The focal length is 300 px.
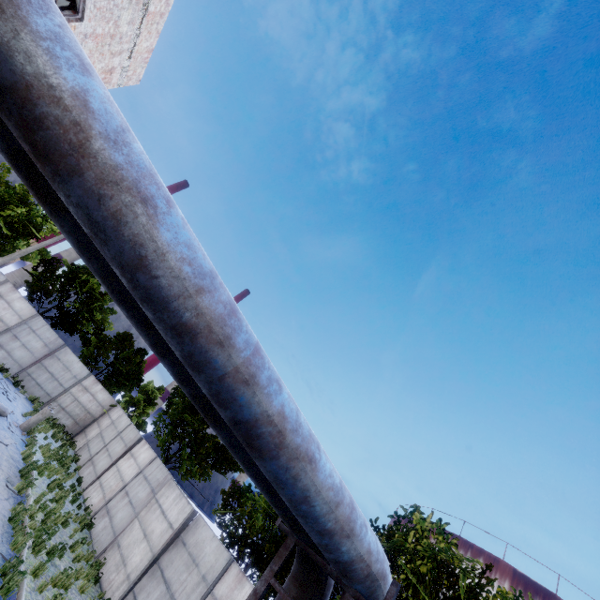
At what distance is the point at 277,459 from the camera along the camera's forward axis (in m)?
2.49

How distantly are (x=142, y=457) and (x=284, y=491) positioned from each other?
18124 millimetres

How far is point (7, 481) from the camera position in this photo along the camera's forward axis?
35.8 ft

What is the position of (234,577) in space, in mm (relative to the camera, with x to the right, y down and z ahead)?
(-2001, 8506, 9211)

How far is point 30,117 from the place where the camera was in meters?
1.55

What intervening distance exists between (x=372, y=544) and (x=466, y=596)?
7.39 m

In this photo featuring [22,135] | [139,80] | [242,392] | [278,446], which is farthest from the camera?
[139,80]

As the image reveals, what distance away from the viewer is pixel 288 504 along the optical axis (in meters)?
2.80

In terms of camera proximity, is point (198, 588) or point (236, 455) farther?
point (198, 588)

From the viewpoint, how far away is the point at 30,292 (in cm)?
2725

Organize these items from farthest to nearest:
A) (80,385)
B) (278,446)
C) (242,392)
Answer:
(80,385) → (278,446) → (242,392)

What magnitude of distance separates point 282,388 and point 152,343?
4.23 ft

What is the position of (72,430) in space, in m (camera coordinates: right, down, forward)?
(-17.58, 10.12, 23.20)

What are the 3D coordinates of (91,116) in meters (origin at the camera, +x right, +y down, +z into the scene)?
(-1.15, -1.01, 1.65)

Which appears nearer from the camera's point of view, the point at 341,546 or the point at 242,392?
the point at 242,392

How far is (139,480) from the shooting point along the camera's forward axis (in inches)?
601

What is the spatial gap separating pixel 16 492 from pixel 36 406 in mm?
12769

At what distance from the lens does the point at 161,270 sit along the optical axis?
1892mm

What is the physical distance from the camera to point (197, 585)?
9.49 metres

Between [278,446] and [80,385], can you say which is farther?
[80,385]

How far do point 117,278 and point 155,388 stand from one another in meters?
28.0

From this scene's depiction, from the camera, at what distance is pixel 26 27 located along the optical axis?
1481 mm

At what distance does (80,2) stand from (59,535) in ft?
57.8
